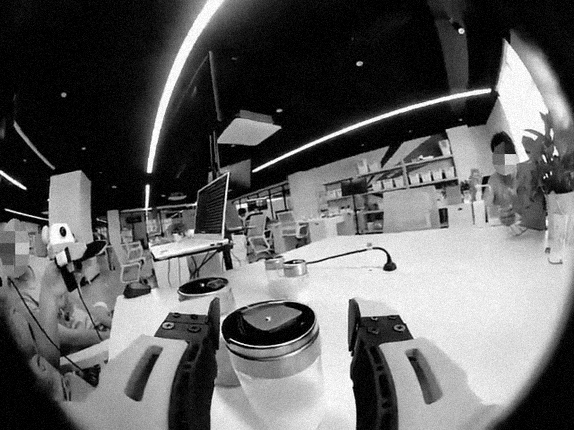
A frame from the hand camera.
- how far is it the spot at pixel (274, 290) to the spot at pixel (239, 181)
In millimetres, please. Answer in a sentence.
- I'd say 1760 millimeters.
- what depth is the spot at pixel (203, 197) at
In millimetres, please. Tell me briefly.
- Around 823 millimeters.
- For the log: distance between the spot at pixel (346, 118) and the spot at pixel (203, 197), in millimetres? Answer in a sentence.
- It comes to 4004 millimeters.
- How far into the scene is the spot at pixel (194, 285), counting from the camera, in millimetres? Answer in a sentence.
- The spot at pixel (194, 285) sits about 161 millimeters away.
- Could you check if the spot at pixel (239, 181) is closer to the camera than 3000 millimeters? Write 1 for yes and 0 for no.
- 1
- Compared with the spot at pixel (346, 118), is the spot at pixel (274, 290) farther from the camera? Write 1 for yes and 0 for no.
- 0
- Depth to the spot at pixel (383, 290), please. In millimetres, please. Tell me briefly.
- Estimated at 328 millimeters.
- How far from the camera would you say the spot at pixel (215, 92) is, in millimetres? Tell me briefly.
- 502 millimeters from the camera.
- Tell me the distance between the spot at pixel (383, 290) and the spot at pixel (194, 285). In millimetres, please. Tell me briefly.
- Just about 345 millimeters.
